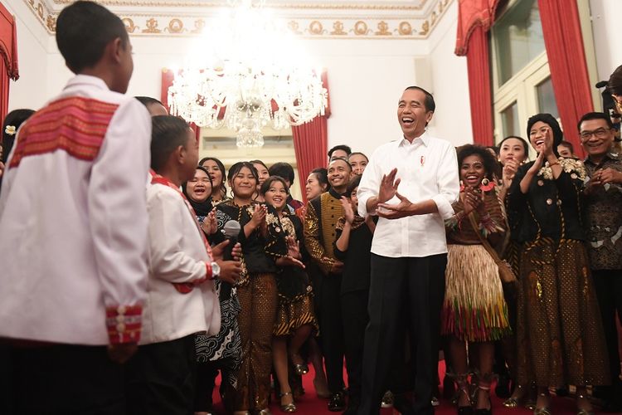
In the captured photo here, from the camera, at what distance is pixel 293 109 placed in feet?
16.5

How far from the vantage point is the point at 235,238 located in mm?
2004

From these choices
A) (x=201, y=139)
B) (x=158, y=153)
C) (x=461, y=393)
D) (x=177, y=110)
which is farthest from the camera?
(x=201, y=139)

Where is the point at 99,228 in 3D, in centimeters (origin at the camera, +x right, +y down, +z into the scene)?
(-43, 4, 108)

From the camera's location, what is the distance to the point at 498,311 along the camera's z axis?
2516 mm

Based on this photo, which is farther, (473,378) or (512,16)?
(512,16)

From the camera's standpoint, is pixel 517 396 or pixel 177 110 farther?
pixel 177 110

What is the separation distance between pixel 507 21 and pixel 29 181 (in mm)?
5513

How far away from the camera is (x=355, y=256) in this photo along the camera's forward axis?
2732 millimetres

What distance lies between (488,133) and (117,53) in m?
5.01

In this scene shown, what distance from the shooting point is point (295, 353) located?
3057 millimetres

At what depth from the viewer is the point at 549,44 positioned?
4301 mm

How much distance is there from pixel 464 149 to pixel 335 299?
105 cm

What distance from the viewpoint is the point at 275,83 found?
15.9ft

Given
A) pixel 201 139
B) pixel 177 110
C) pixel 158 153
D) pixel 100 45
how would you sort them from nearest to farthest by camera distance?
pixel 100 45
pixel 158 153
pixel 177 110
pixel 201 139

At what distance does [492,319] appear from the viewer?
8.21 ft

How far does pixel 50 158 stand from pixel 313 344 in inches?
92.0

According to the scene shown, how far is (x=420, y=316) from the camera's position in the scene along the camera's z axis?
221 cm

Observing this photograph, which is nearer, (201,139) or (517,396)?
(517,396)

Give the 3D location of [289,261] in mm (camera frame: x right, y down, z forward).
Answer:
(-112, 284, 2848)

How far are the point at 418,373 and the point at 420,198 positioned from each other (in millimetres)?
722

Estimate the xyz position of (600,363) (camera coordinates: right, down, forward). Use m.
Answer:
(1.32, 0.71, 2.46)

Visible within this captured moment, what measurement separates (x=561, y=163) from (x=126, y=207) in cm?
216
